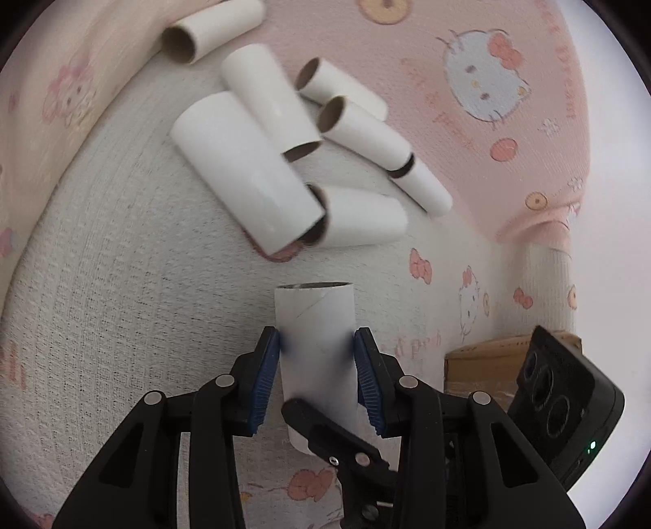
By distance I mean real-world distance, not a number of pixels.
Q1. I'd like to know the distance between point (293, 222) and point (321, 195).
A1. ~3.3 centimeters

Q2. Checking: how far is point (330, 237) from my camera right now?
A2. ~15.3 centimeters

Q3. Could you work out the distance between point (154, 182) and point (177, 330)?
A3. ~8.4 centimeters

